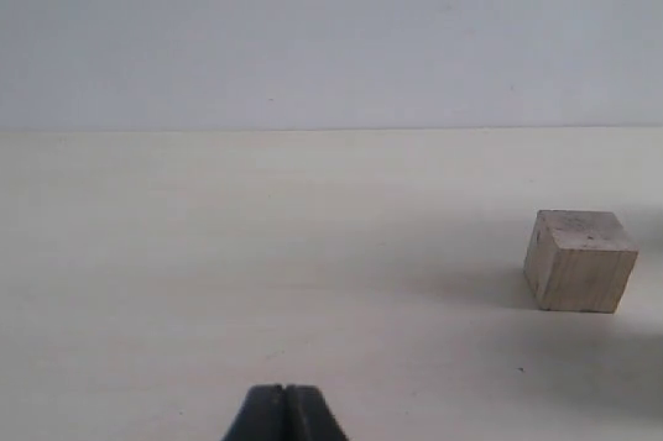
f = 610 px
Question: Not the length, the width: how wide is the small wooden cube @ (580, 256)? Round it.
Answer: 7 cm.

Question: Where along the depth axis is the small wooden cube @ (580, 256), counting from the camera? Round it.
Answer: 38 cm.

